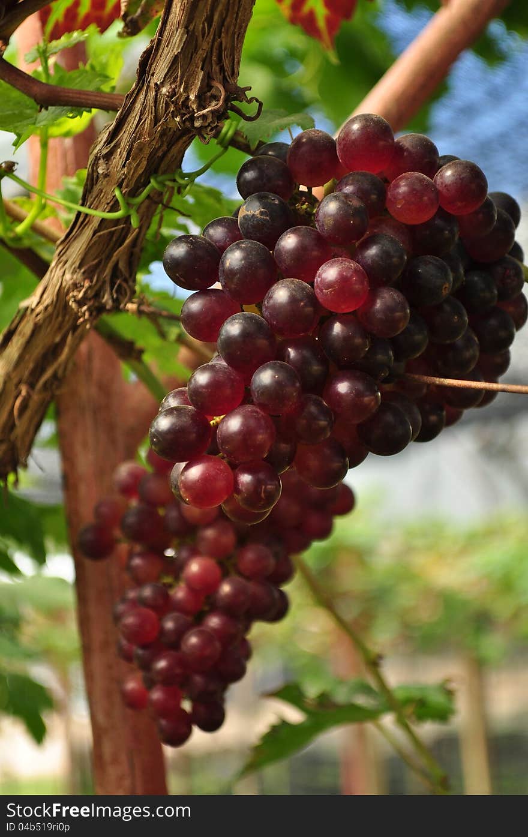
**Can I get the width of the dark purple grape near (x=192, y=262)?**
1.8 centimetres

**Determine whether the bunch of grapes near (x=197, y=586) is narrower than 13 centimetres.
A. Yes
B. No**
A. Yes

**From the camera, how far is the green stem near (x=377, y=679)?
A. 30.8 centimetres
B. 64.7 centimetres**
B. 64.7 centimetres

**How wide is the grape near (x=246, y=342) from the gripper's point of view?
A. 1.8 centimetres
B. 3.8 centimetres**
A. 1.8 centimetres

